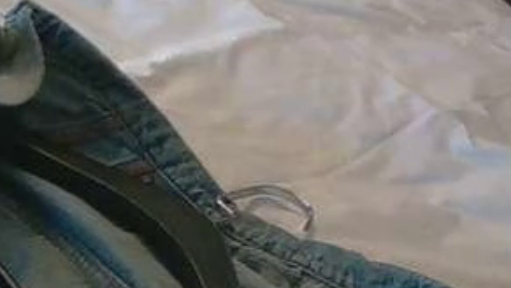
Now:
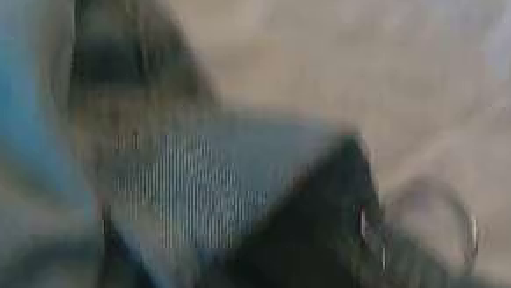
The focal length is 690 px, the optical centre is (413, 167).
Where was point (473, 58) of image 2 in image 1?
[327, 137]
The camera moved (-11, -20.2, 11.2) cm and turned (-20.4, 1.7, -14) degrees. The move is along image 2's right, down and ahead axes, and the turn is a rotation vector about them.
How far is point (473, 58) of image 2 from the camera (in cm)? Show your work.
Match in image 1: (327, 137)
Lens distortion: small
With the camera's turn undone = (327, 137) rotated by (20.4, -1.7, 14) degrees = (340, -148)
Parallax in y = -148 - 58 = -206 px
Pixels from centre = -148 - 167 = -315 px
Depth = (focal length * move down - pixels from centre * move ahead) / parallax = (690 * (-20.2) - (-315) * 11.2) / (-206) = (-13938 - (-3528)) / (-206) = -10410 / (-206) = 50.5 cm
